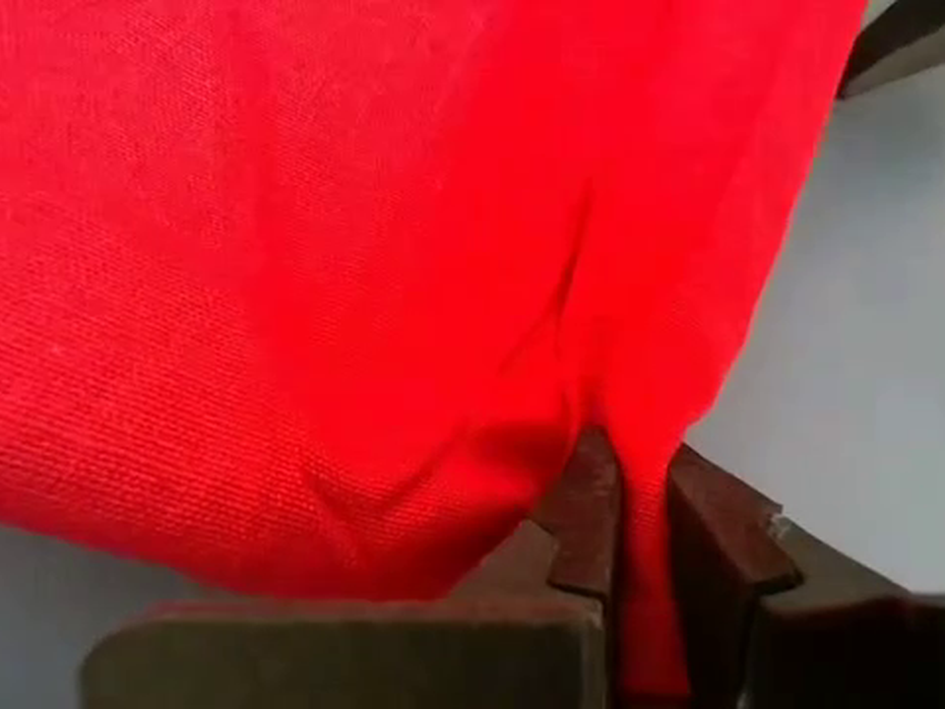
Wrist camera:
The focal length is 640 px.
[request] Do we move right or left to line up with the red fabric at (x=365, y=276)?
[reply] left
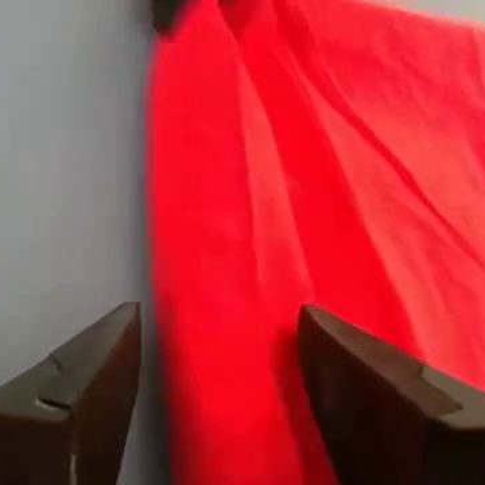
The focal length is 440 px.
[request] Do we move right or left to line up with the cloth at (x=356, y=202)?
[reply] right
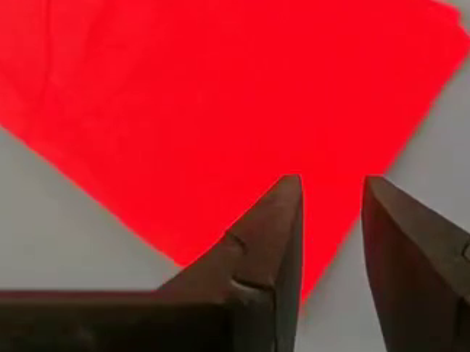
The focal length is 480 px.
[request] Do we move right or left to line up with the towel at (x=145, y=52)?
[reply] left
